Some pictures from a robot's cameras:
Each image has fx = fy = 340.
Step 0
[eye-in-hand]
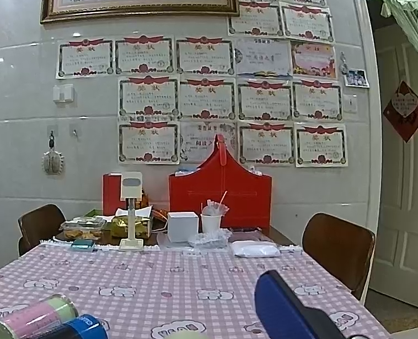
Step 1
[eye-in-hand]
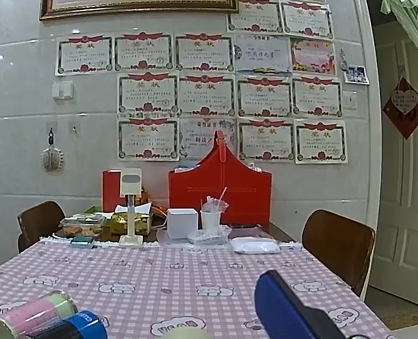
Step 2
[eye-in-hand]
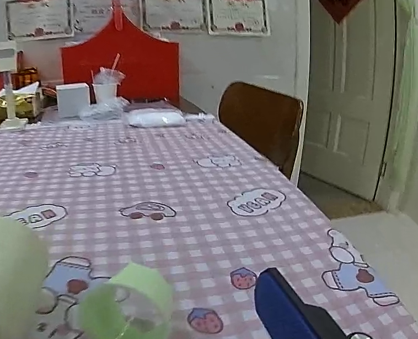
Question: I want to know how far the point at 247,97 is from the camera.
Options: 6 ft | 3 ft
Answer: 3 ft

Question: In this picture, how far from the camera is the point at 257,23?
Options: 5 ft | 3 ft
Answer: 5 ft

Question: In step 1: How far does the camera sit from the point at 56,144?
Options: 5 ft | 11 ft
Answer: 5 ft

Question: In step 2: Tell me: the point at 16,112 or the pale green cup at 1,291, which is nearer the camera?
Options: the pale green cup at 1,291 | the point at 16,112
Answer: the pale green cup at 1,291

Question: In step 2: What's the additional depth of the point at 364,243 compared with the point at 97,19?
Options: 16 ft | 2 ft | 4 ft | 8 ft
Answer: 2 ft

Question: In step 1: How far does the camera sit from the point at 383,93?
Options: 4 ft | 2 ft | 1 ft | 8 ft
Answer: 8 ft

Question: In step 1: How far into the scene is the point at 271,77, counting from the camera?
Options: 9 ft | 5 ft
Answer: 5 ft

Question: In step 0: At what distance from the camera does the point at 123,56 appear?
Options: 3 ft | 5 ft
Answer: 5 ft

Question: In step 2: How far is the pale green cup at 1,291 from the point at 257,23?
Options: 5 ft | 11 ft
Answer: 5 ft

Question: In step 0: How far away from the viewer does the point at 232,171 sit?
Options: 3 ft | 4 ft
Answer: 4 ft

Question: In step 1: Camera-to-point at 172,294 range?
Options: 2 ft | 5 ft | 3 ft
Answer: 2 ft

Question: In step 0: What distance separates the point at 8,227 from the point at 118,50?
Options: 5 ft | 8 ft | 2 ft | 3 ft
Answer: 3 ft

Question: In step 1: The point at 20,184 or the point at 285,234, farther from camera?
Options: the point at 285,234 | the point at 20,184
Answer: the point at 20,184

